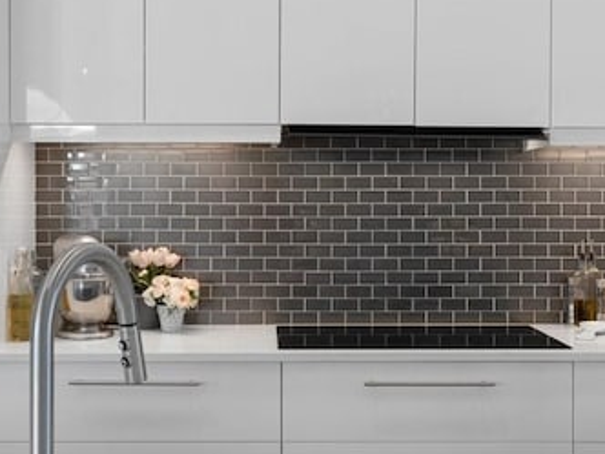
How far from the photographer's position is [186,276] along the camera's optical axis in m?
3.53

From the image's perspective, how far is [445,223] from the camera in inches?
141

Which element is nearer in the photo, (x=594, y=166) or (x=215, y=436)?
(x=215, y=436)

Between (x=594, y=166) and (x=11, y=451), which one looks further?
(x=594, y=166)

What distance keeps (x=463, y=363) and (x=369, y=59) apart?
0.99m

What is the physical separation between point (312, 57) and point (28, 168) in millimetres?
1060

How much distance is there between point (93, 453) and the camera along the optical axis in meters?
2.96

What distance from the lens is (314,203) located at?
355 cm

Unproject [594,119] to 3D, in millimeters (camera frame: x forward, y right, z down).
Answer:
(3224, 932, -344)

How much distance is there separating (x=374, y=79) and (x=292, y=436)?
114cm

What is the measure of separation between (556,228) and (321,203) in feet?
2.75

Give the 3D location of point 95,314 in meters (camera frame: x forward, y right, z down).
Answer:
(3.24, -0.67, 0.28)

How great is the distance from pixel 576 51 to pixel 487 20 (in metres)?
0.30

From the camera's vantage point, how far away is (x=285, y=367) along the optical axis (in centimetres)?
296

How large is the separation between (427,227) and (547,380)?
0.78m

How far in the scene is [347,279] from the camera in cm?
357

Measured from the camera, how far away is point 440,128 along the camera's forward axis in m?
3.26

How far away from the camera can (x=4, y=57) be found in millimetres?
3056

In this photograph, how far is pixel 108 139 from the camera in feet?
10.4

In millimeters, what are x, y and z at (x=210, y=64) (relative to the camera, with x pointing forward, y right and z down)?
(3135, -290, -512)
